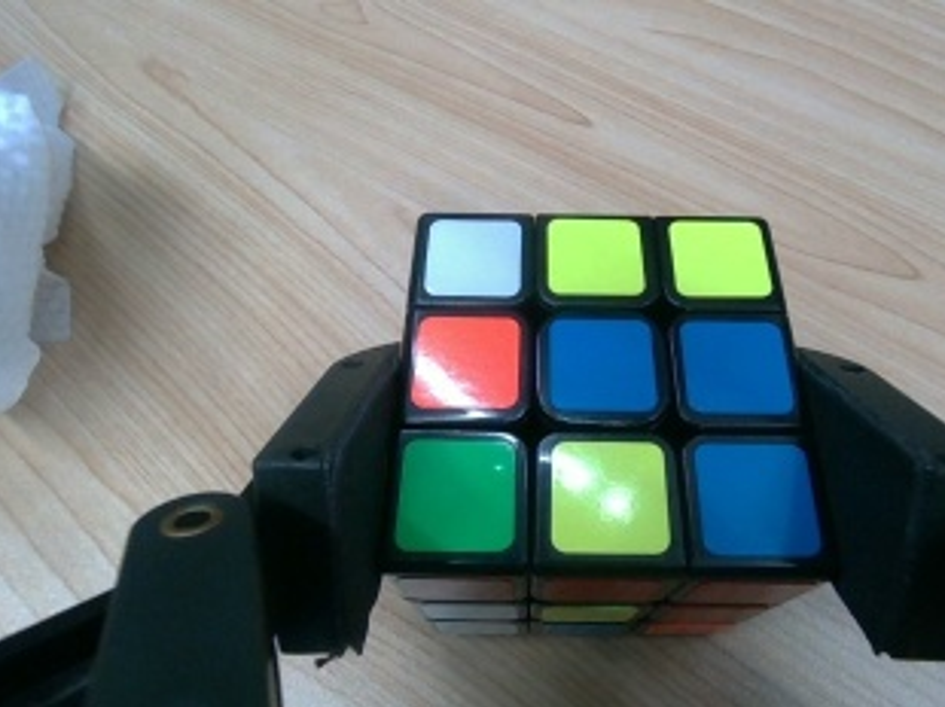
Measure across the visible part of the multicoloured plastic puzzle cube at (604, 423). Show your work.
Actual span: about 4.7 cm
Edge pixels: (406, 423), (800, 423)
Span in the image = 800 - 406 = 394 px
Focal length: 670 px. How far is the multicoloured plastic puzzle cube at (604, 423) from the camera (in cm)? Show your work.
Distance from the camera = focal length * actual span / span in the image = 670 * 4.7 / 394 = 8.0 cm
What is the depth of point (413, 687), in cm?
12.7
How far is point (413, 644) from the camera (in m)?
0.131
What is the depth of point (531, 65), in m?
0.210
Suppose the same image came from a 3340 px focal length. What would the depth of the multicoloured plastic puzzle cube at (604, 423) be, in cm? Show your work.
Distance from the camera = focal length * actual span / span in the image = 3340 * 4.7 / 394 = 39.8 cm
